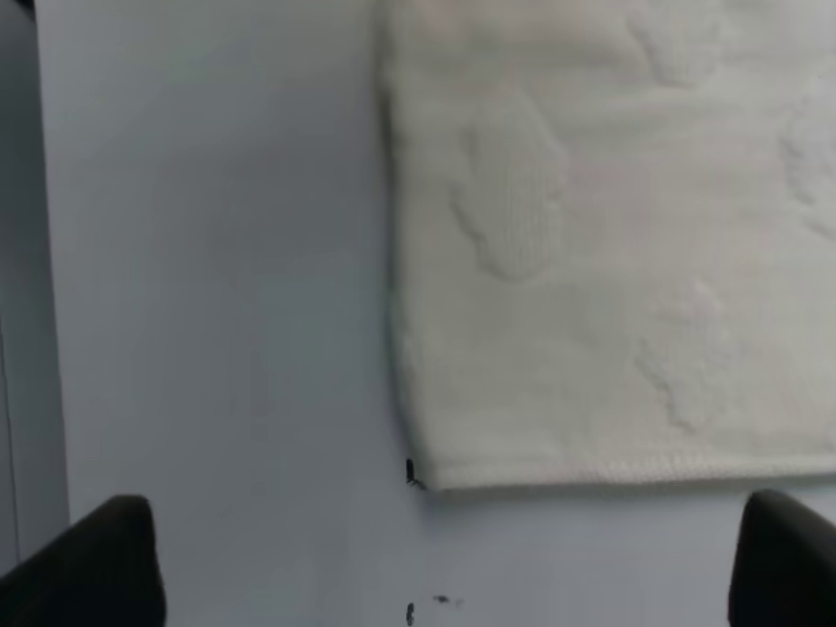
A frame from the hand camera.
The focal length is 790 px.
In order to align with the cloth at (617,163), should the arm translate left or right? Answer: right
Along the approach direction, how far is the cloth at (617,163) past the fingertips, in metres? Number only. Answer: 0.112
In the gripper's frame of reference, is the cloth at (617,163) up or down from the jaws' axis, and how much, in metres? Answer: 0.029 up
